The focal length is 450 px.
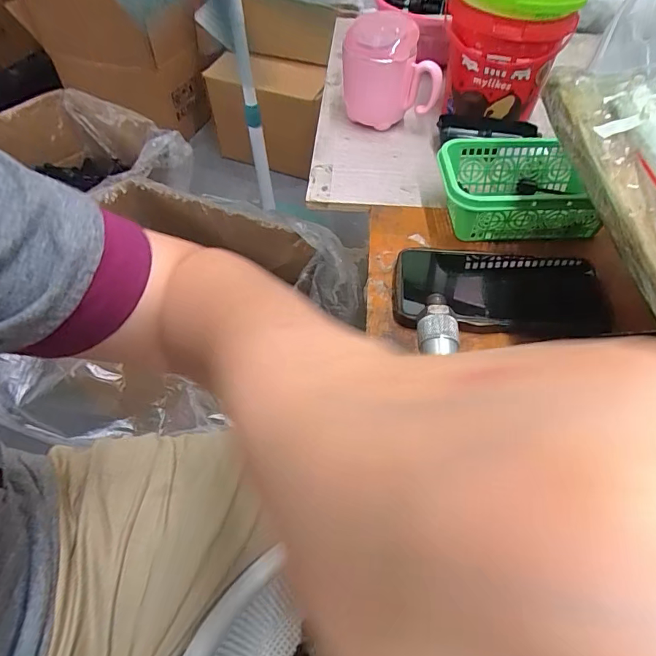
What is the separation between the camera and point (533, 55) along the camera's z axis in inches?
16.50

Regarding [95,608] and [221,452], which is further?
[221,452]

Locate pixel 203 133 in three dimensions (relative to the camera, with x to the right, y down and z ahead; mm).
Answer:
(-471, -768, 1792)

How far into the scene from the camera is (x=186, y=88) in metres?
1.71

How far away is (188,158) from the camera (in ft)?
3.40

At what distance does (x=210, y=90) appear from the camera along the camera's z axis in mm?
1660

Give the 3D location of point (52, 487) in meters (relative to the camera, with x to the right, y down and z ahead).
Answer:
(-0.217, 0.126, 0.396)

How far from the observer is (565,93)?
296 mm

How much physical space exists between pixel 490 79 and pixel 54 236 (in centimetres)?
43.8

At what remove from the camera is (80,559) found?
0.36m

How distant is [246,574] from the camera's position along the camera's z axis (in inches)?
16.02

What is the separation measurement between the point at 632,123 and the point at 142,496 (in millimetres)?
448

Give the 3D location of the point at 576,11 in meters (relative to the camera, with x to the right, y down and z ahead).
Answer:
(0.238, -0.304, 0.393)

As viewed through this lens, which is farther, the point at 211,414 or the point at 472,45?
the point at 211,414

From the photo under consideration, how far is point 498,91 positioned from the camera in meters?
0.46

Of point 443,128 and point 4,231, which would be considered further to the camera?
point 443,128

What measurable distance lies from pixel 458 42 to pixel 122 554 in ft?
1.86

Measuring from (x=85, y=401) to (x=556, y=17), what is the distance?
73.6 centimetres

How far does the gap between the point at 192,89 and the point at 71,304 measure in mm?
1772

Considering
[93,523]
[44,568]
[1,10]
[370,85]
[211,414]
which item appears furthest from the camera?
[1,10]

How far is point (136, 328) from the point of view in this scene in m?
0.24

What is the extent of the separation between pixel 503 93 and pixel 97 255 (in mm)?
438

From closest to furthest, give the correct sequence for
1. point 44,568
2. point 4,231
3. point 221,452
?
point 4,231
point 44,568
point 221,452
